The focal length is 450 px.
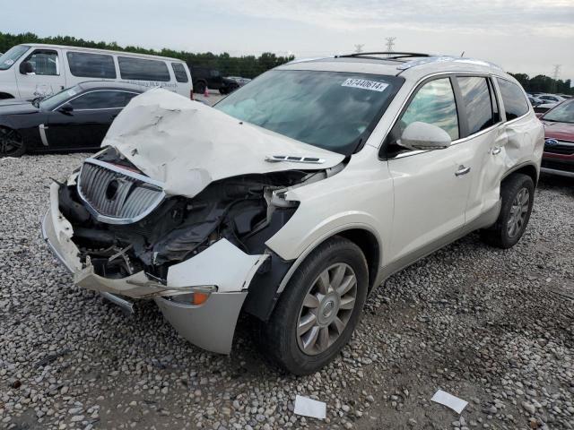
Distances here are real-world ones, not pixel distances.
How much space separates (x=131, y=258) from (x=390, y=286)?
2.31m

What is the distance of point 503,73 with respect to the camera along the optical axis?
4.53 meters

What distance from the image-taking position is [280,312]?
240cm

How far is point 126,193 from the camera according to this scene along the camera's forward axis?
8.81 feet

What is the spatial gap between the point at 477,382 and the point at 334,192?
151 cm

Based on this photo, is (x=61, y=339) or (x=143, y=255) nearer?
(x=143, y=255)

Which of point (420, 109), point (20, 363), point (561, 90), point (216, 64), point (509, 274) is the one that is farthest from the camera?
point (561, 90)

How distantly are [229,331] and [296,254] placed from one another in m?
0.53

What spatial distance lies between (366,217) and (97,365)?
72.7 inches

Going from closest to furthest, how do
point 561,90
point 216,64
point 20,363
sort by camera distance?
point 20,363
point 216,64
point 561,90

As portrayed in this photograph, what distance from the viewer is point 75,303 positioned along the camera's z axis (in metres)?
3.33

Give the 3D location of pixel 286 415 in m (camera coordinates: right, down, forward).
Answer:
(0.00, 1.09, 2.47)

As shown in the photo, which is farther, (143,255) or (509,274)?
(509,274)

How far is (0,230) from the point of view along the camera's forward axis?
4.54 metres

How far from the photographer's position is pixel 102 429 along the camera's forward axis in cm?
228

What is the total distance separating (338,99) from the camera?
326 centimetres

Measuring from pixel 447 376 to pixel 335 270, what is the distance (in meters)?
1.02

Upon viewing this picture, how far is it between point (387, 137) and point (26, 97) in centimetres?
1007

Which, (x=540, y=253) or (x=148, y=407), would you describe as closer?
(x=148, y=407)

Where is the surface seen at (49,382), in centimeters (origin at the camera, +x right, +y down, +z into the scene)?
(-135, 95, 258)

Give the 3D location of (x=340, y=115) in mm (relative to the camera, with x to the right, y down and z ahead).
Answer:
(371, -695, 3148)

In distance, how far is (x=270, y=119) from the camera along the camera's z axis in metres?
3.40

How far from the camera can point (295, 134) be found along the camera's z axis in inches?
123
